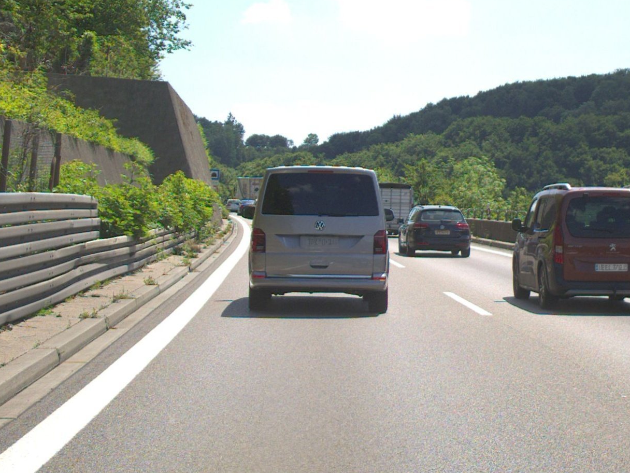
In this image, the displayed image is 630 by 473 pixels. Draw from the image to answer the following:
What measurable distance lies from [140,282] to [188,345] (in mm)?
9950

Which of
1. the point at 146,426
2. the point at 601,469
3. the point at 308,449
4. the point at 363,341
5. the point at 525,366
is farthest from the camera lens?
the point at 363,341

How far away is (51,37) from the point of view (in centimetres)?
7152

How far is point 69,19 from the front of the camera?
72118 millimetres

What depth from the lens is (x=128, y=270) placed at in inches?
1116

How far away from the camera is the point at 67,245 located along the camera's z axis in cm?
2077

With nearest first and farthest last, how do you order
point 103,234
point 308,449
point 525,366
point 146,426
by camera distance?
1. point 308,449
2. point 146,426
3. point 525,366
4. point 103,234

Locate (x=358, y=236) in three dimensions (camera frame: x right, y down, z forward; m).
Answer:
(0.56, 0.00, 22.58)

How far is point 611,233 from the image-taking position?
24.4 metres

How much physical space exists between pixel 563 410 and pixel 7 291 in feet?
20.6

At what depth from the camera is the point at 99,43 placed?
7790 centimetres

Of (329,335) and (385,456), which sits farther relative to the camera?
(329,335)

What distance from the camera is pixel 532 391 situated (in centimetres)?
1412

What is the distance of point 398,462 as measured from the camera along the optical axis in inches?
404

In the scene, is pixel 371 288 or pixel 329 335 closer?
pixel 329 335

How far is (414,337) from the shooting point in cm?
1935

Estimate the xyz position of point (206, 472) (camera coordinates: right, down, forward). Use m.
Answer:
(-0.61, 1.30, 9.93)

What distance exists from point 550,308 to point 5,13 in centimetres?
5256

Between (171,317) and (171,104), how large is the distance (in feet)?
150

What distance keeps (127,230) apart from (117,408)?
18017 millimetres

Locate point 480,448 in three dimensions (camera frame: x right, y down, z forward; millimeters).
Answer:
(1015, 1289, 10865)

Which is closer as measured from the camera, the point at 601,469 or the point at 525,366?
the point at 601,469

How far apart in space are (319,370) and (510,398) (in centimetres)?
249
